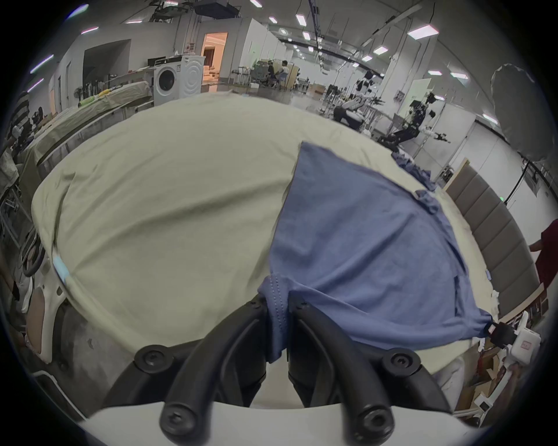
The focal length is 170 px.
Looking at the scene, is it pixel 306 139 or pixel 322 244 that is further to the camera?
pixel 306 139

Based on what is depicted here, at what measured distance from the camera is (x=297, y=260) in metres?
0.179

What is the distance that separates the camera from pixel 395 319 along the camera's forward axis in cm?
15.0

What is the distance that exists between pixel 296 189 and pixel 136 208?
0.778ft

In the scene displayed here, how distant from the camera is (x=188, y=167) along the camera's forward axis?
234 millimetres

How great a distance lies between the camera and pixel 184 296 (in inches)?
4.91

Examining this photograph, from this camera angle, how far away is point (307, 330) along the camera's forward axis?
0.224 ft

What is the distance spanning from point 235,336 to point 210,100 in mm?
892

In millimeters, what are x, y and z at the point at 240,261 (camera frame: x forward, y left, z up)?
(163, 40, -39)

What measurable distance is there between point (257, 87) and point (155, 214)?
640.0 centimetres

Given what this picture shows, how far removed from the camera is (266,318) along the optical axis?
8.7cm

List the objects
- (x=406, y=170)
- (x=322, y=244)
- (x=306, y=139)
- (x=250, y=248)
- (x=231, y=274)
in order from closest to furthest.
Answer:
(x=231, y=274), (x=250, y=248), (x=322, y=244), (x=306, y=139), (x=406, y=170)

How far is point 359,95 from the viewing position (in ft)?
8.862

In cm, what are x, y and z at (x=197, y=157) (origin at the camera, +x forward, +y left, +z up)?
(25.7, 14.7, 11.8)

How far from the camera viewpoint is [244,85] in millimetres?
4395

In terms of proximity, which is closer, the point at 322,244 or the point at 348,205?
the point at 322,244

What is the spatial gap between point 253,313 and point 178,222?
0.474 feet

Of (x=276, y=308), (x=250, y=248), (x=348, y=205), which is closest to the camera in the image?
(x=276, y=308)

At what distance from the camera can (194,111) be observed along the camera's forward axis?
1.448ft

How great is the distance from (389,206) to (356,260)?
215 mm

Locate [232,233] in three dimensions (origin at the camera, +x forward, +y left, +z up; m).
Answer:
(0.181, 0.053, -0.011)

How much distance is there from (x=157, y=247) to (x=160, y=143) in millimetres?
261

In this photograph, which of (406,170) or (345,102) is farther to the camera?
(345,102)
